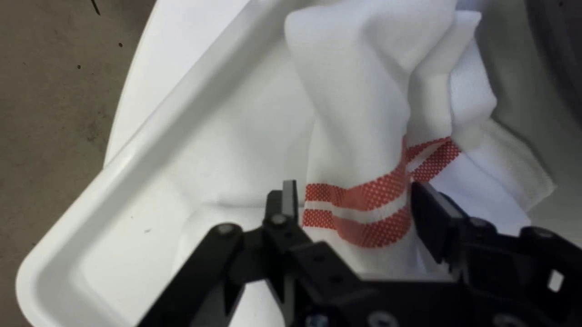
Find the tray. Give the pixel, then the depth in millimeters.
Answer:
[141, 143], 190 millimeters

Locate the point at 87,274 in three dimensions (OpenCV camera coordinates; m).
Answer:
(-0.143, 0.077, 0.234)

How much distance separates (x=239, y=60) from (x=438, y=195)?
0.414 ft

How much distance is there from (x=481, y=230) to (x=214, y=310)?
9.7cm

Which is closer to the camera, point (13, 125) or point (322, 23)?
point (322, 23)

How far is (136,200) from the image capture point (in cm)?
22.0

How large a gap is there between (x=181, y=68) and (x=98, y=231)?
121mm

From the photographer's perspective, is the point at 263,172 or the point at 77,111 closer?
the point at 263,172

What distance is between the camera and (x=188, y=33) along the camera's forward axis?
0.684ft

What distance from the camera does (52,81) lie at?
1011 millimetres

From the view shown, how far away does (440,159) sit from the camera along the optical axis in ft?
0.566

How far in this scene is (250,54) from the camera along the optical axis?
0.625ft

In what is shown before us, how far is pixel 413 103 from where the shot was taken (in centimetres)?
16.2

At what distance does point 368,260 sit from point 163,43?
0.583ft

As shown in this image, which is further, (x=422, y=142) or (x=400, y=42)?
(x=422, y=142)

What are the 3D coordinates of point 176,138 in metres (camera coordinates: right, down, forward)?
(-0.070, -0.016, 0.203)

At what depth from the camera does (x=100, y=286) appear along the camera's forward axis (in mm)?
235

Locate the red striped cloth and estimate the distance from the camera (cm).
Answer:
(359, 127), 13.6 cm

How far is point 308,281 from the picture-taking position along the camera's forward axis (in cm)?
9.0
